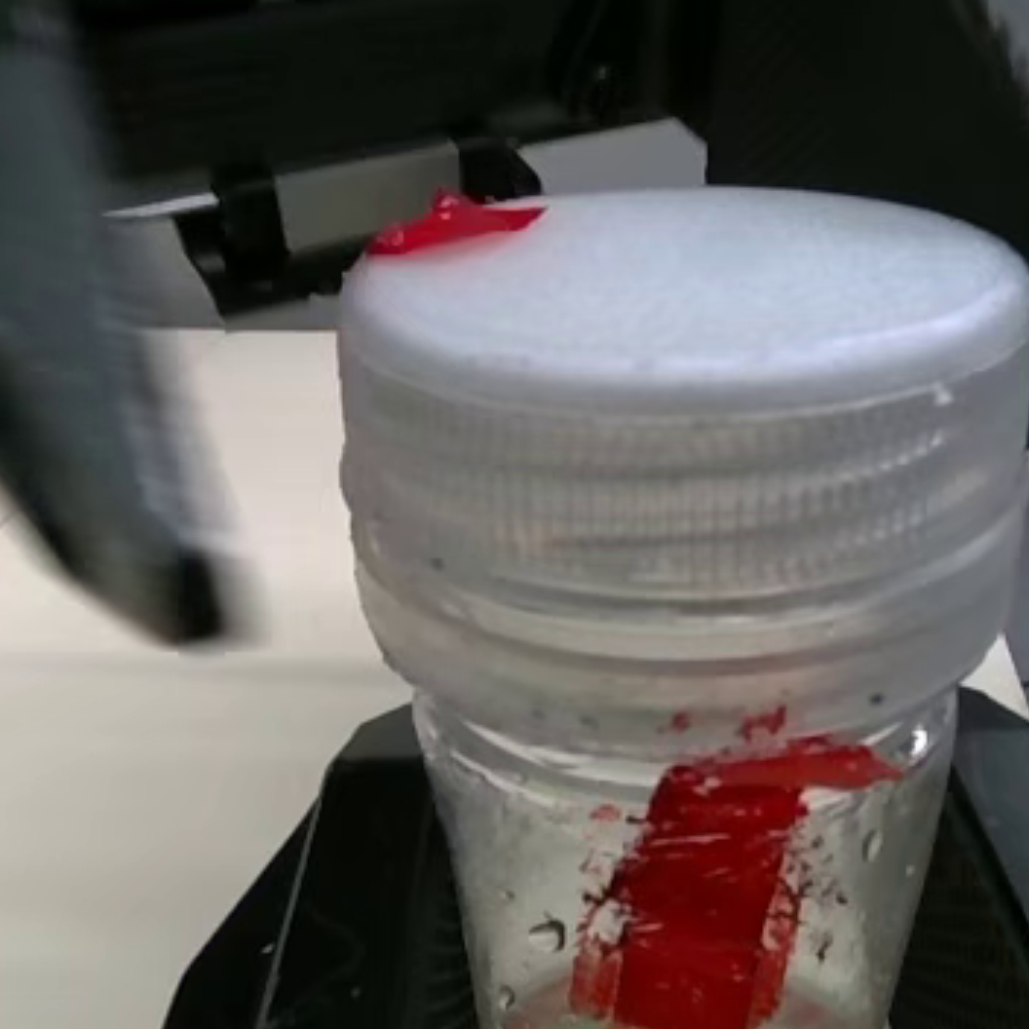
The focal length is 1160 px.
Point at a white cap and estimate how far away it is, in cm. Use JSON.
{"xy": [685, 445], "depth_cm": 5.1}
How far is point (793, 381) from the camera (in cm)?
5.1
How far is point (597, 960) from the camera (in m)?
0.065
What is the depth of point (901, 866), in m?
0.066
